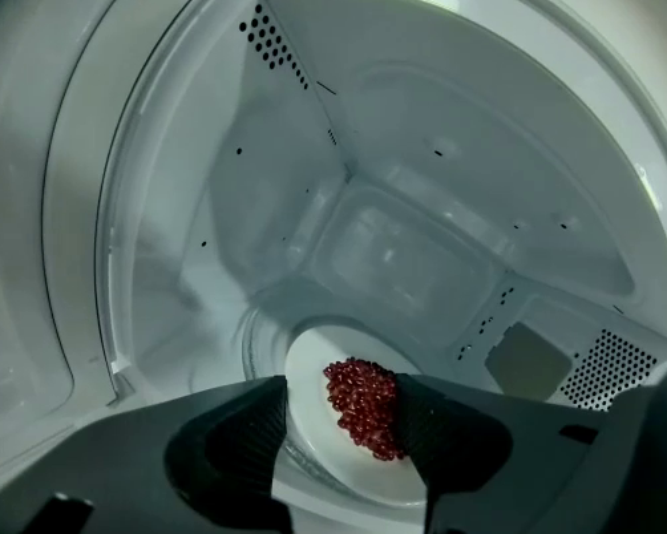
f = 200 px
Question: In three-dimensional space, how far apart are the point at (372,258) and the point at (368,294)?
Answer: Measured point to point, the point at (372,258) and the point at (368,294) are 5.3 centimetres apart.

Question: What distance separates the point at (370,197) from the point at (439,272)?
Answer: As the crow flies, the point at (370,197) to the point at (439,272) is 14.2 centimetres.

Question: depth from camera for the point at (415,323)
Answer: The distance between the lens and the point at (415,323) is 27.6 centimetres.

Question: How far away does the point at (372,258) sit from the point where this was shot?
Answer: The depth at the point at (372,258) is 27.7 centimetres.

Question: Depth of the point at (368,294) from the viewer?
Answer: The camera is separated from the point at (368,294) by 28.5 centimetres.

Question: Work out how far the point at (439,272) is from the camera's viewpoint.
Answer: From where the picture was taken, the point at (439,272) is about 25.9 centimetres away.

